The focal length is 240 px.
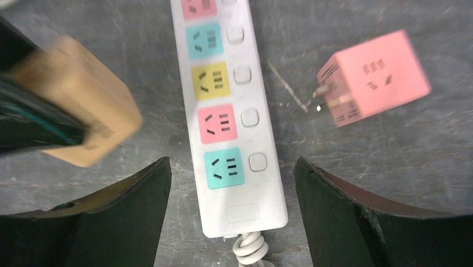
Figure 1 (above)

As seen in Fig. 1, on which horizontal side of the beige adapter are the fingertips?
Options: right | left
right
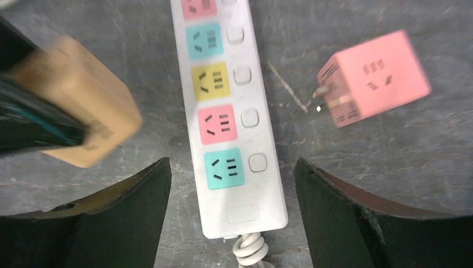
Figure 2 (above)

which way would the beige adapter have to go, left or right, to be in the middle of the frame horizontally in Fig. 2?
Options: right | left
right
